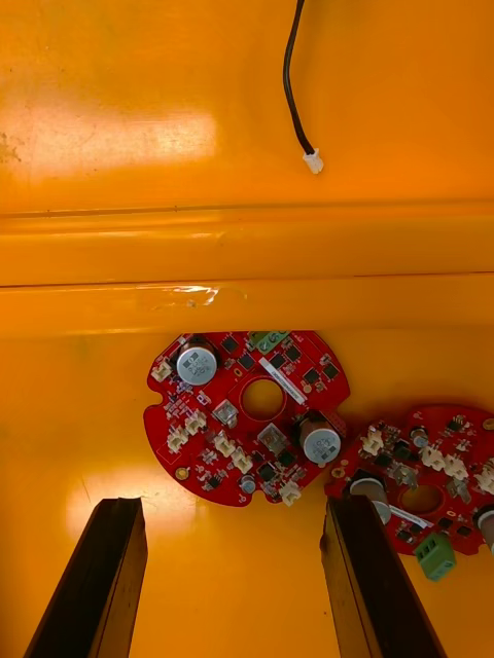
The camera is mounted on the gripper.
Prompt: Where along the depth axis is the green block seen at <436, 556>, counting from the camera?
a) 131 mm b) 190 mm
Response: b

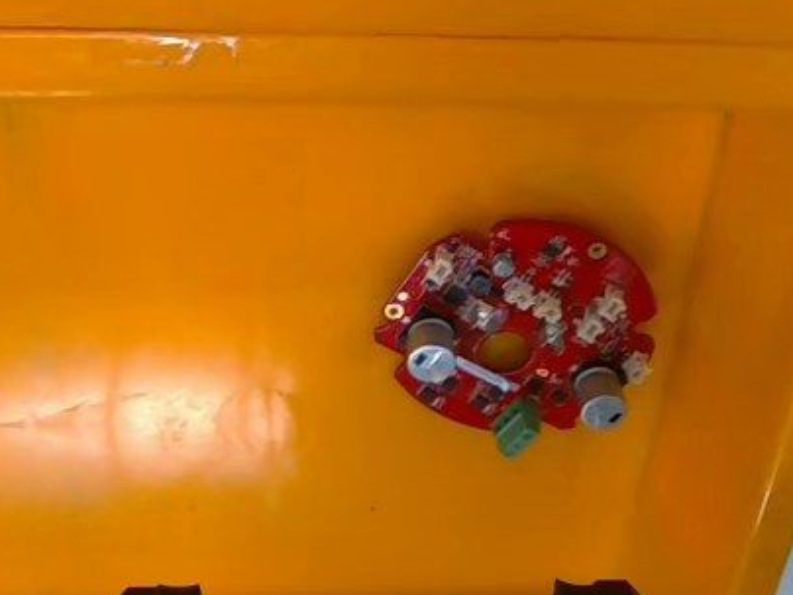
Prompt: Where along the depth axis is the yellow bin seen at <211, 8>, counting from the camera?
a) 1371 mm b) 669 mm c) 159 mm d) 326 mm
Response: c

